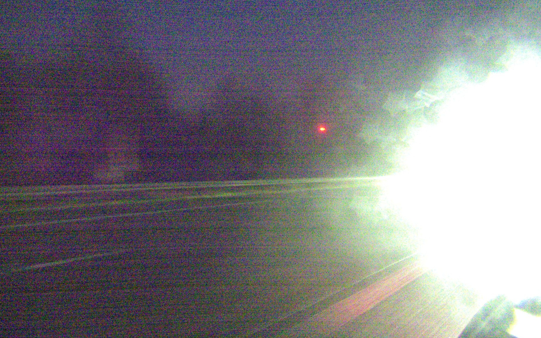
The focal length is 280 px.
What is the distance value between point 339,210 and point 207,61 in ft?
29.6

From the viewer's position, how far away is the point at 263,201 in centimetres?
1188

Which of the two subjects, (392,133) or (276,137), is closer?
(276,137)

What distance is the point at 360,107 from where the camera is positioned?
123 feet

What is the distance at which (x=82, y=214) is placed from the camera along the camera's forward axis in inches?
334

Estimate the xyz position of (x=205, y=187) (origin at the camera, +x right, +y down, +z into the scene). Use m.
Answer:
(-4.01, 1.12, 17.19)

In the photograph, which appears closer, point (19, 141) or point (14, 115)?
point (19, 141)

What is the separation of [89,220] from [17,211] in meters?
3.78

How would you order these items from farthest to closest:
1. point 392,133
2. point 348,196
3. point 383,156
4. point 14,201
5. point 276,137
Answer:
point 392,133 > point 383,156 > point 276,137 > point 348,196 > point 14,201

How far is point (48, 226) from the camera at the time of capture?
6.75 meters

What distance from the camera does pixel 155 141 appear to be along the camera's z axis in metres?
19.8

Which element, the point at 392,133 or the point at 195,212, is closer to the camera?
the point at 195,212

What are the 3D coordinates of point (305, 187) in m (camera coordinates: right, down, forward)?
(2.31, 1.22, 18.78)

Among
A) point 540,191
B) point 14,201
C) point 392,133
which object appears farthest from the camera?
point 392,133

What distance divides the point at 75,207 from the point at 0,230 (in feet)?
12.3

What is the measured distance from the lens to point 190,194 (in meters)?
14.0

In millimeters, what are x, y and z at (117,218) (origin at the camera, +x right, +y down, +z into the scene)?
(-4313, 1329, 7894)

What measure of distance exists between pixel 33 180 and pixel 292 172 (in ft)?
62.1

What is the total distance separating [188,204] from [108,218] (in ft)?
10.5

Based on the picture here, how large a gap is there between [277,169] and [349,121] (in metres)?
16.3

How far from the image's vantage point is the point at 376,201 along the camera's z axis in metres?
12.3

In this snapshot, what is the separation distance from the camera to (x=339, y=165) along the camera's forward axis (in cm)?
3173

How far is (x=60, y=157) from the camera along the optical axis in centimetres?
1638
